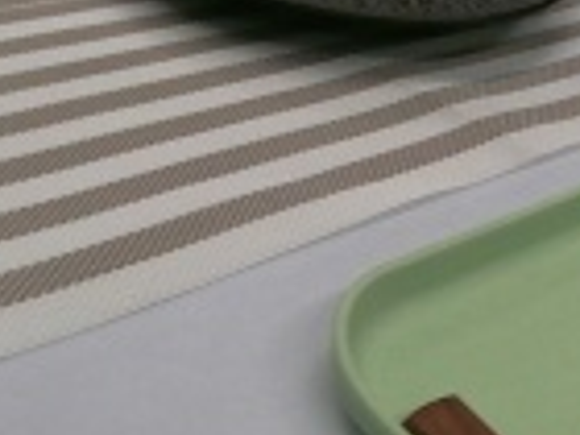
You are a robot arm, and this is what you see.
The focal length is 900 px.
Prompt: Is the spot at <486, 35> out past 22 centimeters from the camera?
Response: Yes

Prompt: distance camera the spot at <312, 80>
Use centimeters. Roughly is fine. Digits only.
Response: 32

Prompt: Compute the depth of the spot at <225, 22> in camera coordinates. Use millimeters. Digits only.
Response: 346

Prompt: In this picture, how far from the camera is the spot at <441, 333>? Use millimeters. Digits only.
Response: 220

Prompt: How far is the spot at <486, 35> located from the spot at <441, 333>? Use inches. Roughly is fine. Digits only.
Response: 8

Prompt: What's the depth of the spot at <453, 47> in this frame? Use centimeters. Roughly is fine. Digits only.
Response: 36

